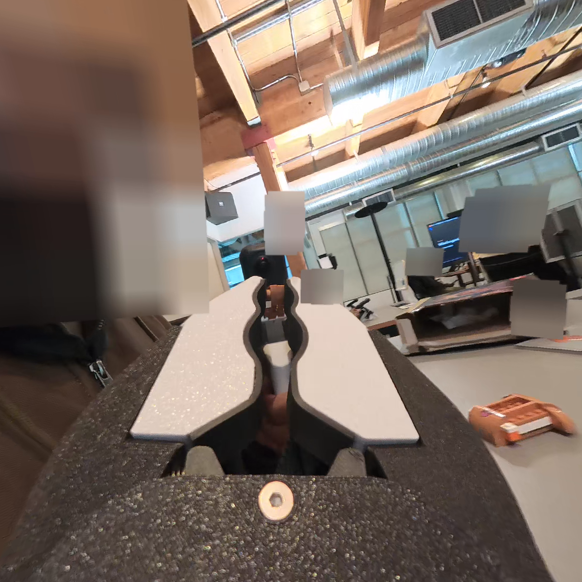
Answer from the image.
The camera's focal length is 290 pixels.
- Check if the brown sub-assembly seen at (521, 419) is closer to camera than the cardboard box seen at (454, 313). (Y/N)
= Y
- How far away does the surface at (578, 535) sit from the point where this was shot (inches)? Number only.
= 6
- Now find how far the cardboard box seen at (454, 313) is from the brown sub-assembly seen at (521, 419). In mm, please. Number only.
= 537
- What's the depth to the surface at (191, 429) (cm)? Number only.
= 6
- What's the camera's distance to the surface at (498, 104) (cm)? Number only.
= 447
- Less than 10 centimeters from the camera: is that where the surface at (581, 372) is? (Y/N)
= N
